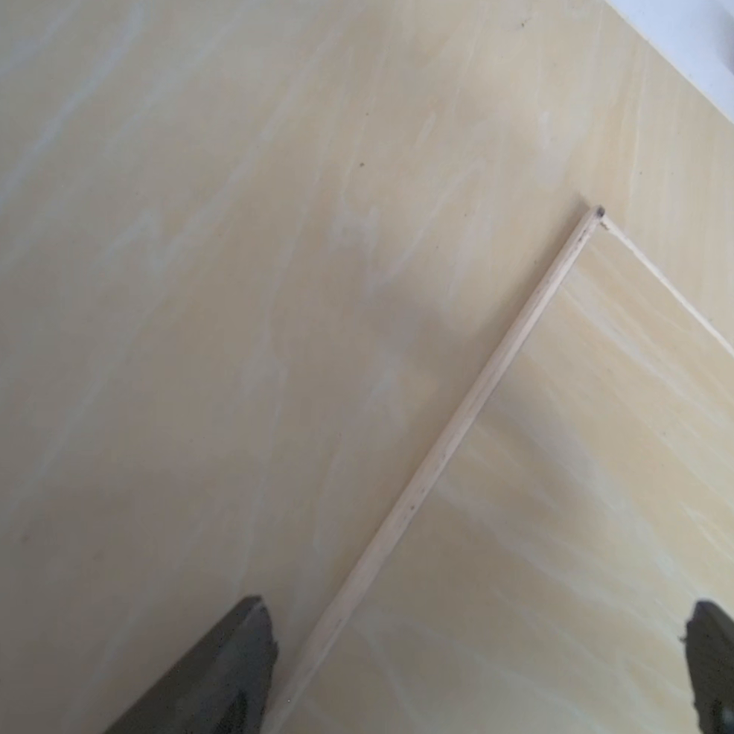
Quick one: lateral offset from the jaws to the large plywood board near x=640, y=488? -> Right 5.7 centimeters.
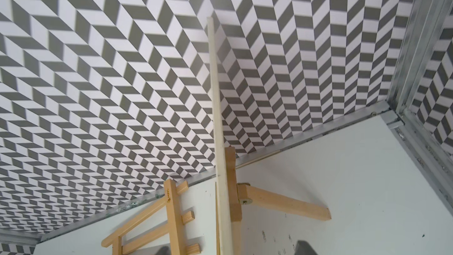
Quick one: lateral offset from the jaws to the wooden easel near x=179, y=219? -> Left 8.7 centimeters.
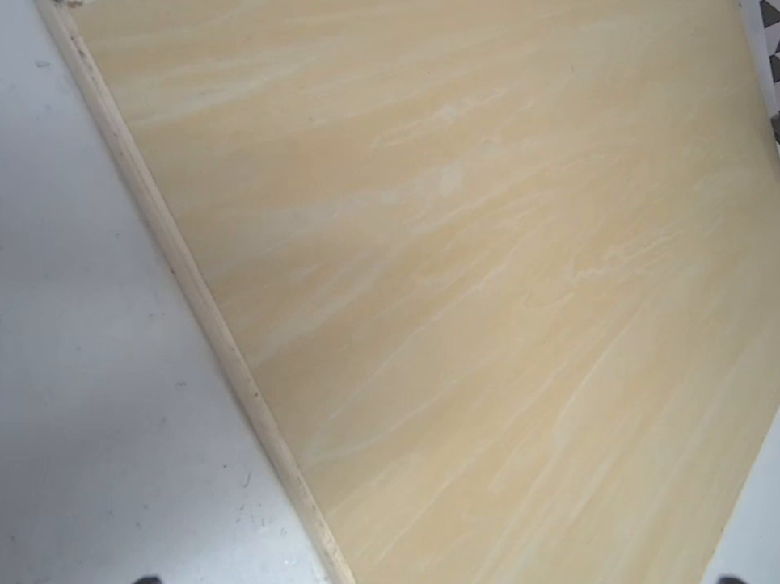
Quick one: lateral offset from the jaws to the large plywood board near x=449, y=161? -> Right 2.1 centimeters.
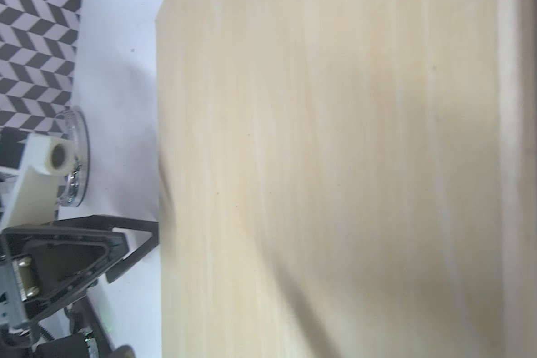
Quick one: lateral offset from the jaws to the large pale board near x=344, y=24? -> Right 2.3 centimeters.
